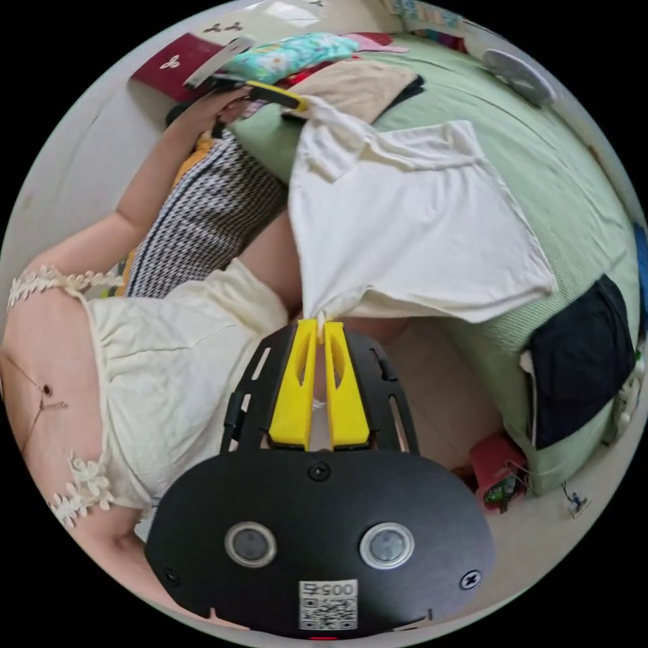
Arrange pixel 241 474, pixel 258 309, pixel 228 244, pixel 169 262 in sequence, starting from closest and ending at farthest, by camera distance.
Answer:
pixel 241 474 → pixel 258 309 → pixel 169 262 → pixel 228 244

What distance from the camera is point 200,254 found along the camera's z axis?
0.698 meters

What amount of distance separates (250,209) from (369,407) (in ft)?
2.933

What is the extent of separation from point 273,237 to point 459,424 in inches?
39.83

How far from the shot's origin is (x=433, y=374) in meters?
0.718

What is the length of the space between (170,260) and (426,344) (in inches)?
45.15

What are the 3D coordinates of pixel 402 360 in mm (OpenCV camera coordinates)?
(326, 137, 752)

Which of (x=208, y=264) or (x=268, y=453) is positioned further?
(x=208, y=264)

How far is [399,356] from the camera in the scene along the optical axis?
755 millimetres

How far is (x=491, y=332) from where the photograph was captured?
0.263 m

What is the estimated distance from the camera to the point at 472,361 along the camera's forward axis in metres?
0.328

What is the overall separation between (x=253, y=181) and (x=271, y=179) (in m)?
0.080

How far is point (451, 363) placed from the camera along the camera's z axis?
699mm

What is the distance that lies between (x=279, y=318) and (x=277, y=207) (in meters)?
0.723

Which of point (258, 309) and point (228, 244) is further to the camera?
point (228, 244)

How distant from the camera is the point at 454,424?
68.5 cm

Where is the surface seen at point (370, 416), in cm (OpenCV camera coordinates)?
(1.7, 3.3, 6.5)

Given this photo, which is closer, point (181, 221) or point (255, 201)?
point (181, 221)

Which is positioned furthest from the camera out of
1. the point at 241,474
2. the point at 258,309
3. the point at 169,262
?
the point at 169,262

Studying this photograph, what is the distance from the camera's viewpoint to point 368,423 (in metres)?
0.064

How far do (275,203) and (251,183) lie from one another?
0.610ft

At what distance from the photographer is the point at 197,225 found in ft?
1.919

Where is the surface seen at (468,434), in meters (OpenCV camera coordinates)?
(0.683, 0.507, 0.665)
